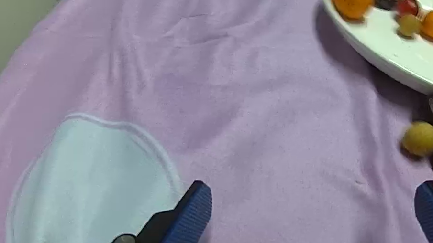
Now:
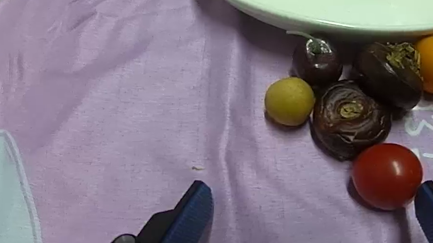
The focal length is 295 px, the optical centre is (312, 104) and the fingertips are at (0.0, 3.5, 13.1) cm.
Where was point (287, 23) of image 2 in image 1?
[410, 81]
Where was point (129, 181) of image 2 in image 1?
[296, 189]
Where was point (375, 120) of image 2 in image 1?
out of view
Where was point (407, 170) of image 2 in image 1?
out of view
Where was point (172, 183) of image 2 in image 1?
[339, 192]
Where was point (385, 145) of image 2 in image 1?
out of view
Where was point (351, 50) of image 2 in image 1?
out of view
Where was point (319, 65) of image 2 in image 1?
out of view
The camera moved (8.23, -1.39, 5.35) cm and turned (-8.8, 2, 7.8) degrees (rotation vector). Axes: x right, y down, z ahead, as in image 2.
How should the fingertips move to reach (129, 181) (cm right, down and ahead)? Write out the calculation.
In image 1: (296, 189)
Lens distortion: too large to triangulate
Estimated depth ~ 12.3 cm
Right of the camera ~ -9.1 cm
Down from the camera ~ 3.9 cm
Offset = (right, down, depth) - fingertips = (-9.1, 3.9, 12.3) - (0.0, 3.5, 13.1) = (-9.1, 0.4, -0.8) cm
Would closing now pinch that exact spot? no
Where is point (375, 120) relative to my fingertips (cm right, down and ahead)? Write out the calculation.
In image 1: out of view, so can't triangulate
Estimated depth ~ 13.8 cm
Right of the camera = (x - centre x) * depth / focal length = (375 - 312) * 13.8 / 295 = 2.9 cm
Down from the camera = (y - centre y) * depth / focal length = (120 - 104) * 13.8 / 295 = 0.7 cm
Offset = (right, down, depth) - fingertips = (2.9, 0.7, 13.8) - (0.0, 3.5, 13.1) = (2.9, -2.8, 0.7) cm
Would closing now pinch that exact spot? no
